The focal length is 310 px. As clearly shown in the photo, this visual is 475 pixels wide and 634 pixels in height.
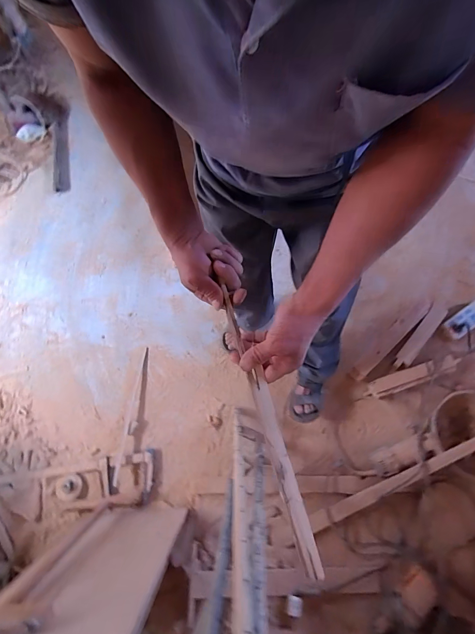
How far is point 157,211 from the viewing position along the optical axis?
44.4cm

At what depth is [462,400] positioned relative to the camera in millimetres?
1134

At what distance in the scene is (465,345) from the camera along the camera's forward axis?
1.15 metres

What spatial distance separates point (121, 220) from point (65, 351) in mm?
657

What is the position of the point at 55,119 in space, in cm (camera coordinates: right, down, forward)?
(-100.4, -108.4, 170.1)

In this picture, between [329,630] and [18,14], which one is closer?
[329,630]

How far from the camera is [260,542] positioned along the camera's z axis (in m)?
0.65

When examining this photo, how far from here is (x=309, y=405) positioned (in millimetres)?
1051

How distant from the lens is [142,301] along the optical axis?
1.34 meters

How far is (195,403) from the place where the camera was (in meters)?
1.16

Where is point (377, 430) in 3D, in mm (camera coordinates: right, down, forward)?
(494, 398, 1087)

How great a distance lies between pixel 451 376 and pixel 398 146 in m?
1.08

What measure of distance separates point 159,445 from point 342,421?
0.66 meters

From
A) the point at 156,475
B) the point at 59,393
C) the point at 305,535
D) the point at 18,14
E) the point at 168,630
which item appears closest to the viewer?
the point at 305,535

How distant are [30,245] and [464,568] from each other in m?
2.07

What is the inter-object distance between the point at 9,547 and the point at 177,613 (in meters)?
0.58

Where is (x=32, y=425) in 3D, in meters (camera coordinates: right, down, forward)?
(-0.764, 0.405, 1.154)

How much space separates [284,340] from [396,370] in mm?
909

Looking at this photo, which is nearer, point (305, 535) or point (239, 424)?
point (305, 535)

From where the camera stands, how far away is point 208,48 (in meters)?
0.21

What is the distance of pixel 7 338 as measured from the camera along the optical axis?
1.30 metres

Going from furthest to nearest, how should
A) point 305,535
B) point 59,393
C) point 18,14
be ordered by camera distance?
1. point 18,14
2. point 59,393
3. point 305,535

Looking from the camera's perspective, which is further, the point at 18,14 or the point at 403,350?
the point at 18,14
